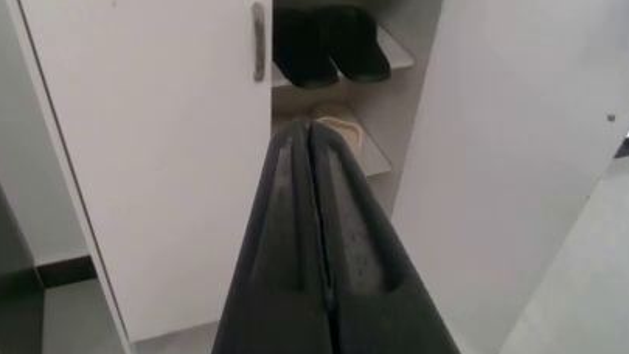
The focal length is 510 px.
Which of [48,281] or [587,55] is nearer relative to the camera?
[587,55]

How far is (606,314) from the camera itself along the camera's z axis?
1.165 m

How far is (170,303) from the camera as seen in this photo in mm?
817

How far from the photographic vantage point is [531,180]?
2.246ft

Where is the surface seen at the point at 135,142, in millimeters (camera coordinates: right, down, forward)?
(-211, -41, 589)

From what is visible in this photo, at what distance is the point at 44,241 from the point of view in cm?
100.0

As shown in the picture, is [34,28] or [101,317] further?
[101,317]

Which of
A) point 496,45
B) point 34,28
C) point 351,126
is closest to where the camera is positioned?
point 34,28

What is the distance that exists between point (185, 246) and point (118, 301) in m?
0.145

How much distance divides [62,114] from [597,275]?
117.2cm

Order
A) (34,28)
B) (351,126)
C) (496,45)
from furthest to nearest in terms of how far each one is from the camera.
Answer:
(351,126) → (496,45) → (34,28)

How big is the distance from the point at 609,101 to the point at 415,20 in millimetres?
266

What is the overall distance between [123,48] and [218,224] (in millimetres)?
303

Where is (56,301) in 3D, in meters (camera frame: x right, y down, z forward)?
(-0.540, 0.262, 1.042)

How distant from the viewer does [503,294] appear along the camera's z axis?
80.1 cm

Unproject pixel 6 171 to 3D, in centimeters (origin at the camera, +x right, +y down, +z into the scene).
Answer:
(-54.5, -0.9, 86.6)

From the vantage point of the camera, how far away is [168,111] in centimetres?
57.6

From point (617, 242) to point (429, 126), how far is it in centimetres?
78.9

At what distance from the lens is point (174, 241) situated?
723 mm

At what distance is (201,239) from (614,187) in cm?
115.2

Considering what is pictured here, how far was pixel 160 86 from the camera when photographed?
551mm

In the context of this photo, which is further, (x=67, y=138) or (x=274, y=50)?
(x=274, y=50)

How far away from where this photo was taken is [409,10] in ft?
2.412
